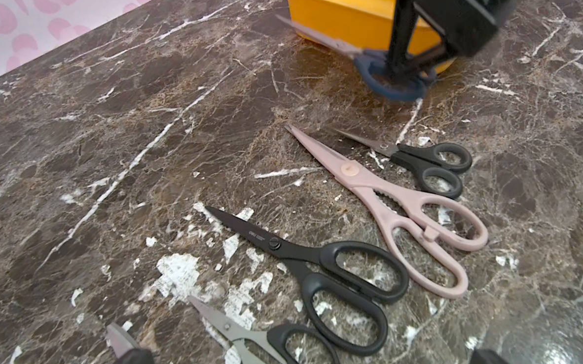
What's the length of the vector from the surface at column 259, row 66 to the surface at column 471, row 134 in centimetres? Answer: approximately 25.9 cm
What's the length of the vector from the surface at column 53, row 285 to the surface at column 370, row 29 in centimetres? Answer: approximately 36.7 cm
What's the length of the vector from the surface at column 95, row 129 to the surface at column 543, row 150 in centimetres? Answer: approximately 45.7 cm
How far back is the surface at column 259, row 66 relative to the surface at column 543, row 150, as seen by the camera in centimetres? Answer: approximately 12.9 cm
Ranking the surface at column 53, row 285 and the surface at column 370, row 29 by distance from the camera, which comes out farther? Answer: the surface at column 370, row 29
